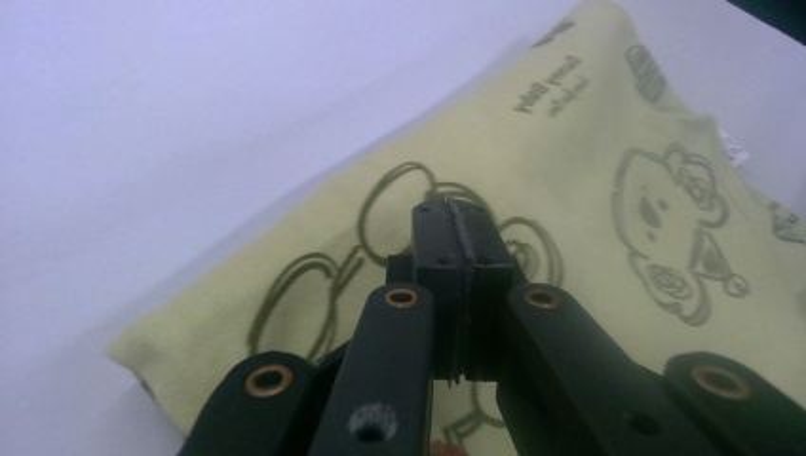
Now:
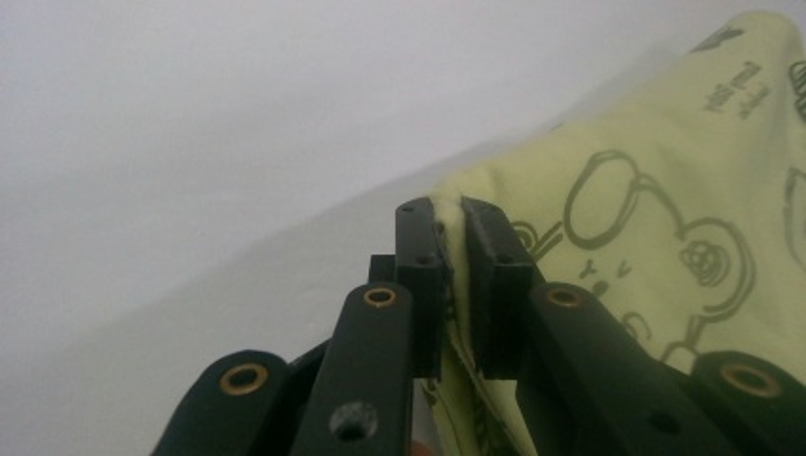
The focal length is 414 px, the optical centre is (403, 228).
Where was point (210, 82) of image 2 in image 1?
[29, 151]
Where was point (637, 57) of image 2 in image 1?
[492, 58]
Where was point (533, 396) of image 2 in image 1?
on the gripper
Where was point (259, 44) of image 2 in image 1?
[86, 103]
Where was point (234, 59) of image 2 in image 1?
[58, 123]
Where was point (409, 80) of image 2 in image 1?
[248, 117]
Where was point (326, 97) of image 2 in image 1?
[156, 148]
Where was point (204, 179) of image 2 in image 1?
[17, 253]
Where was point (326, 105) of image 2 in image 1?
[156, 156]
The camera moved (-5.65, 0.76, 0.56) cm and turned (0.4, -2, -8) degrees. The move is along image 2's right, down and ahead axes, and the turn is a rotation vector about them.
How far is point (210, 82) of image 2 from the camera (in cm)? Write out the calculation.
Match in image 1: (29, 151)
Lens distortion: small
Without the rotation = (29, 151) rotated by (-0.4, 2, 8) degrees = (69, 108)
Parallax in x = 69 - 210 = -141 px
Pixels from centre = 69 - 403 = -334 px
Depth = (focal length × move right - pixels from centre × move ahead) / parallax = (414 × (-5.65) - (-334) × 0.56) / (-141) = (-2339.1 - (-187.04)) / (-141) = -2152.06 / (-141) = 15.3 cm
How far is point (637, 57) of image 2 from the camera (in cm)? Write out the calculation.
Match in image 1: (492, 58)
Lens distortion: small
Without the rotation = (492, 58) rotated by (-0.4, 2, 8) degrees = (530, 75)
Parallax in x = 530 - 637 = -107 px
Pixels from centre = 530 - 403 = 127 px
Depth = (focal length × move right - pixels from centre × move ahead) / parallax = (414 × (-5.65) - 127 × 0.56) / (-107) = (-2339.1 - 71.12) / (-107) = -2410.22 / (-107) = 22.5 cm
